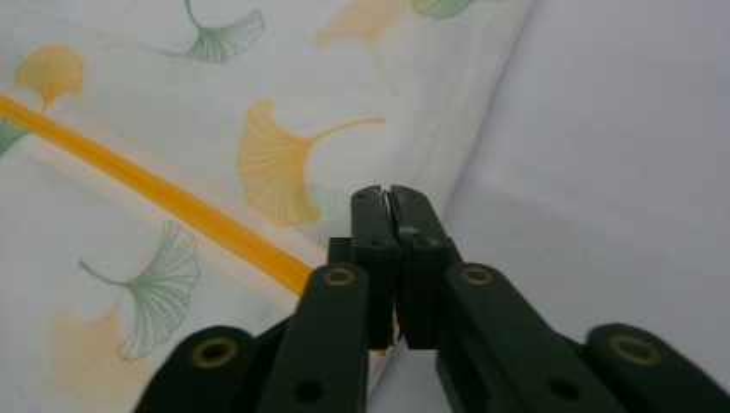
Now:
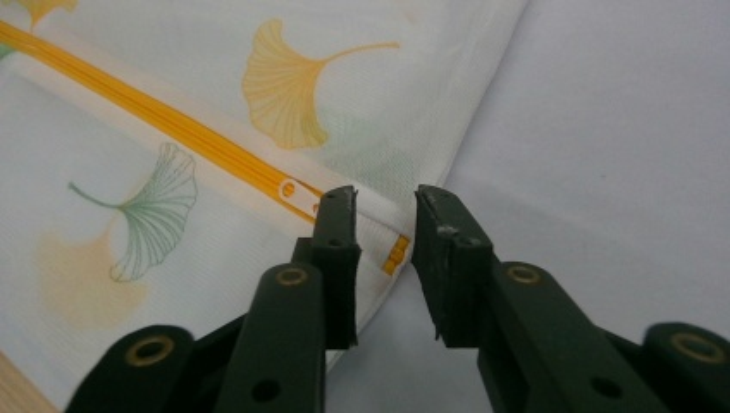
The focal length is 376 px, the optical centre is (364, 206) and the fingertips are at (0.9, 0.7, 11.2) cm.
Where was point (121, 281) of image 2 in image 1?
[128, 359]
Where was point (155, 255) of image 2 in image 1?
[161, 333]
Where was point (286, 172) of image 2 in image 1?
[282, 249]
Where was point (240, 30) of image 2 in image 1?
[232, 110]
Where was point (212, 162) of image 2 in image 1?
[213, 240]
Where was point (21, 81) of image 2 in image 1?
[35, 163]
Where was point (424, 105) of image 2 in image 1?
[410, 180]
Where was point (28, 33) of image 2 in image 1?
[40, 115]
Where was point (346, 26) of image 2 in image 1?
[334, 102]
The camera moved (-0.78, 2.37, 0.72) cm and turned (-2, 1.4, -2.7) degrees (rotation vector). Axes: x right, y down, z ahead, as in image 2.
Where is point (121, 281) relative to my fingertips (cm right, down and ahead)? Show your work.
Match in image 1: (128, 359)
Lens distortion: small
Without the rotation = (128, 359) rotated by (2, -1.4, 2.7) degrees = (111, 335)
Shift in y = 335 - 281 = 54 px
Pixels from centre = 335 - 206 = 129 px
Depth = (focal length * move down - pixels from centre * move ahead) / shift = (376 * 2.37 - 129 * 0.72) / 54 = (891.12 - 92.88) / 54 = 798.24 / 54 = 14.8 cm
Right of the camera = (x - centre x) * depth / focal length = (121 - 364) * 14.8 / 376 = -9.6 cm
Down from the camera = (y - centre y) * depth / focal length = (281 - 206) * 14.8 / 376 = 3.0 cm
From the fingertips = (right, down, depth) - fingertips = (-9.6, 3.0, 14.8) - (0.9, 0.7, 11.2) = (-10.5, 2.3, 3.6) cm
Between the fingers? no
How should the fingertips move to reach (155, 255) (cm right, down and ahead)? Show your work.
Match in image 1: (161, 333)
Lens distortion: small
Without the rotation = (161, 333) rotated by (2, -1.4, 2.7) degrees = (146, 310)
Shift in y = 310 - 255 = 55 px
Pixels from centre = 310 - 206 = 104 px
Depth = (focal length * move down - pixels from centre * move ahead) / shift = (376 * 2.37 - 104 * 0.72) / 55 = (891.12 - 74.88) / 55 = 816.24 / 55 = 14.8 cm
Right of the camera = (x - centre x) * depth / focal length = (155 - 364) * 14.8 / 376 = -8.2 cm
Down from the camera = (y - centre y) * depth / focal length = (255 - 206) * 14.8 / 376 = 1.9 cm
From the fingertips = (right, down, depth) - fingertips = (-8.2, 1.9, 14.8) - (0.9, 0.7, 11.2) = (-9.1, 1.2, 3.6) cm
Between the fingers? no
